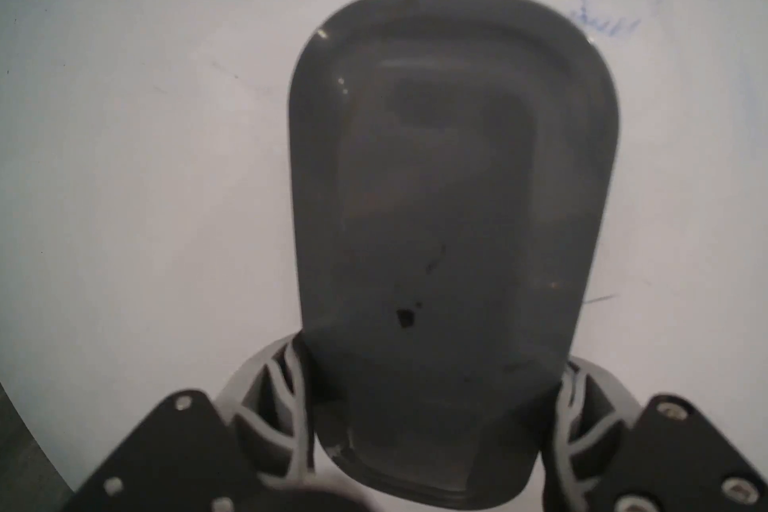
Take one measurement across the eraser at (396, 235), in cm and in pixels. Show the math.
Real span ≈ 6.3 cm
Edges: (293, 215), (589, 274)
Span in the image = sqrt((589 - 293)^2 + (274 - 215)^2) = 302 px
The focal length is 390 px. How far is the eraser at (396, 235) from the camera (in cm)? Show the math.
Distance from the camera = focal length * real span / span in the image = 390 * 6.3 / 302 = 8.1 cm
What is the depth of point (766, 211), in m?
0.076
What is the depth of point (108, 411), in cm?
19.0
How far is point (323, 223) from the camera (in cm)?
8.2
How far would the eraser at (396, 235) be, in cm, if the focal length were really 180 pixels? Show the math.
Distance from the camera = focal length * real span / span in the image = 180 * 6.3 / 302 = 3.8 cm
